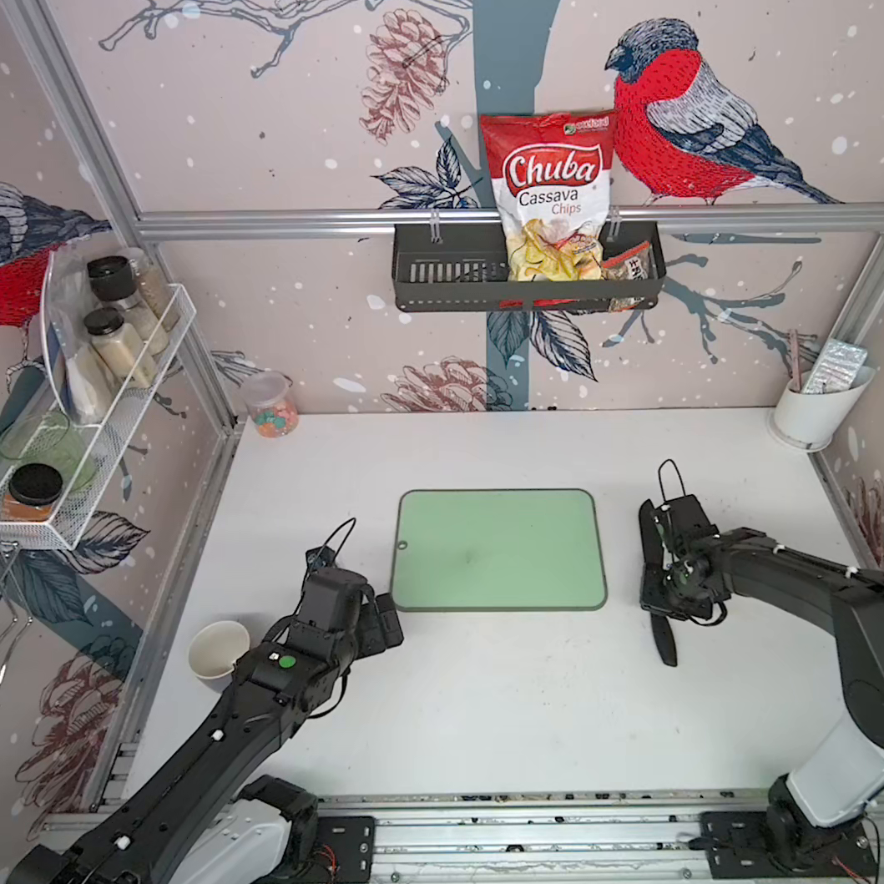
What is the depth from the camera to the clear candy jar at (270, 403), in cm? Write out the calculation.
Opposite edges: (264, 369), (277, 437)
Actual size ≈ 13.5 cm
Size in pixels = √((277 − 264)² + (437 − 369)²) = 69 px
Focal length ≈ 610 px
Distance from the camera = focal length × actual size / size in pixels = 610 × 13.5 / 69 = 119.3 cm
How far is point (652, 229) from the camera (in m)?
0.918
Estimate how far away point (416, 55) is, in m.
0.807
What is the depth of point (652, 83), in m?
0.834
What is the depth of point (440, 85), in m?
0.839
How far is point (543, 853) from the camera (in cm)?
75.3
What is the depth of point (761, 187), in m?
0.944
